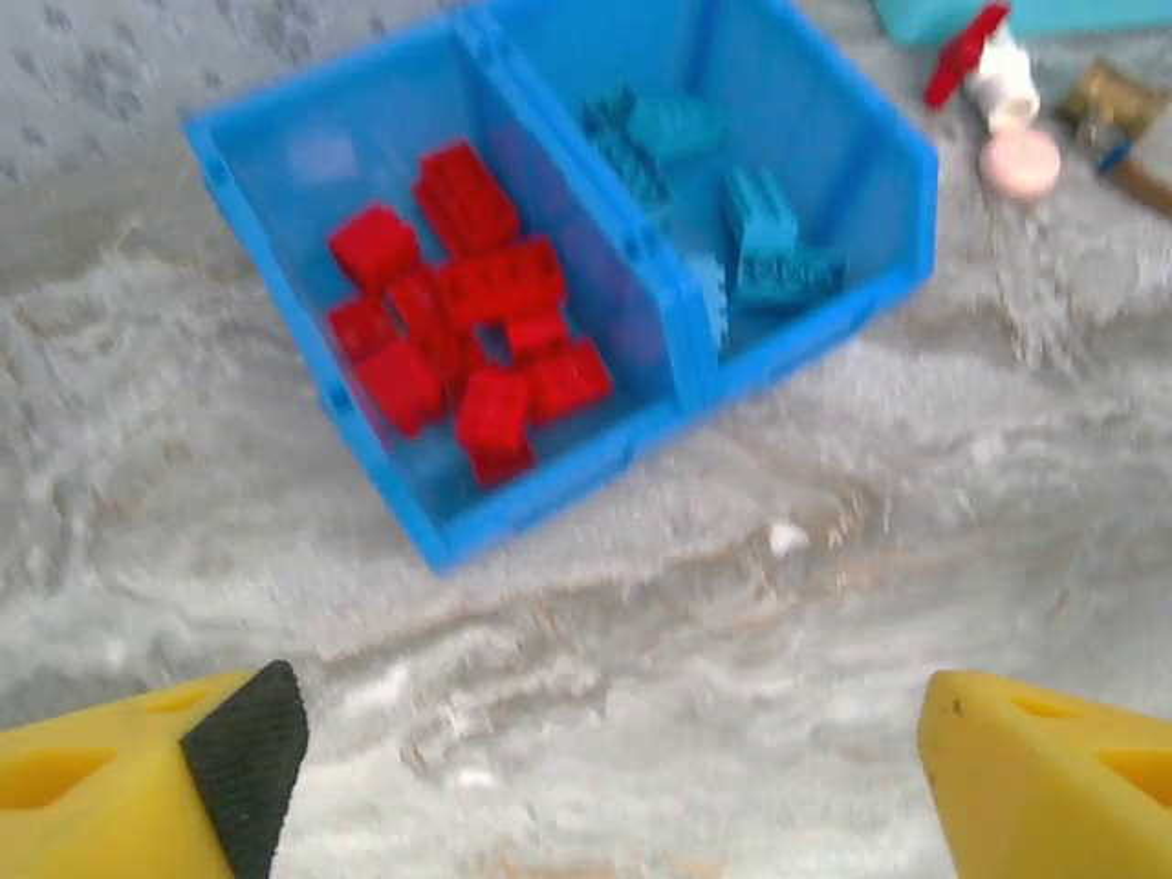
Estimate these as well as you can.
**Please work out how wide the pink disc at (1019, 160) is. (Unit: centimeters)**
~5.0 cm

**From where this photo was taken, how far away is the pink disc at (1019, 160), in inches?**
~18.1 in

